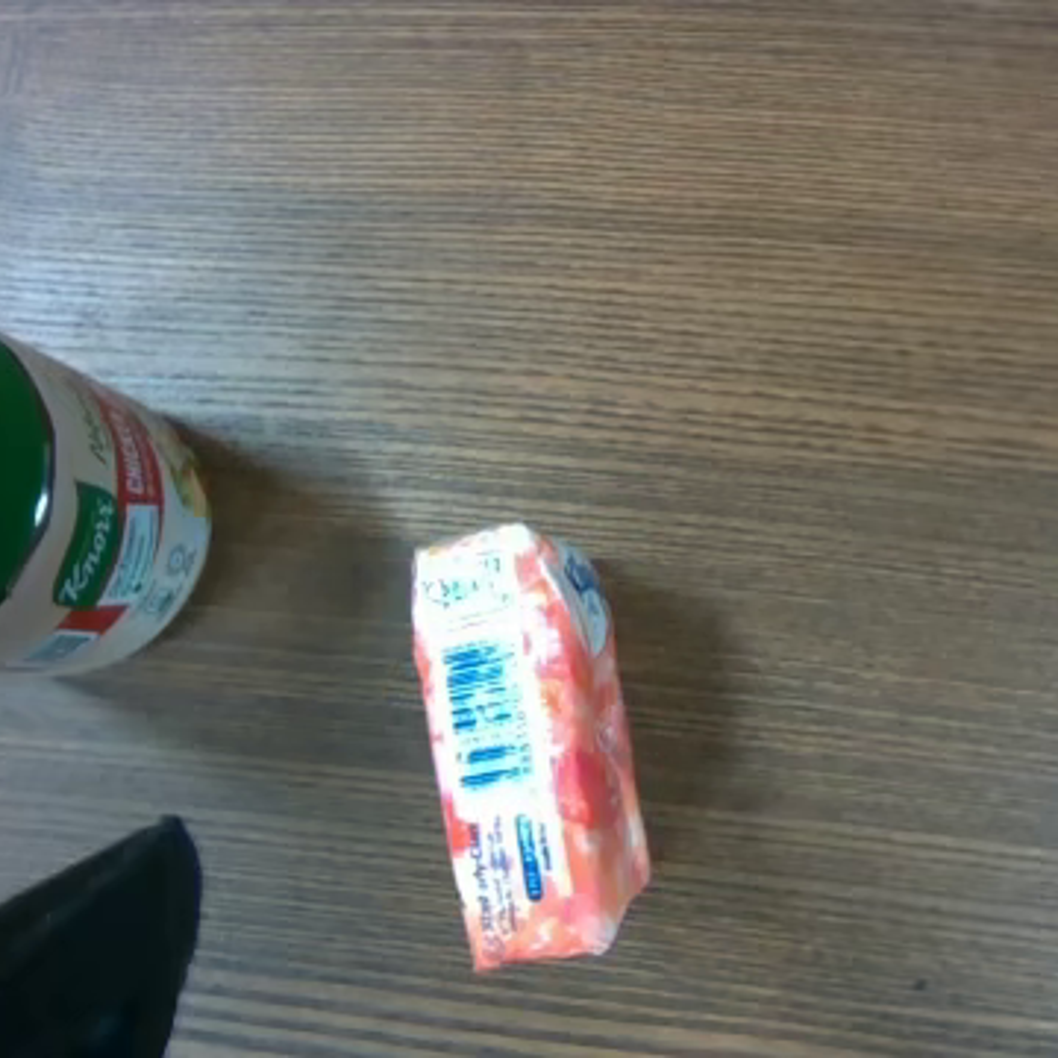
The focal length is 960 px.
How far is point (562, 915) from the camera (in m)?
0.155
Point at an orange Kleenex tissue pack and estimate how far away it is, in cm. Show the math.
Position in the image: (518, 659)
Edge pixels: (495, 530), (564, 957)
Apparent size = √((564 − 495)² + (957 − 530)²) = 433 px
Real size ≈ 7.2 cm
Distance = focal length × real size / apparent size = 960 × 7.2 / 433 = 16.0 cm
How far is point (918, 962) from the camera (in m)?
0.203
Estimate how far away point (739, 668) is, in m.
0.215
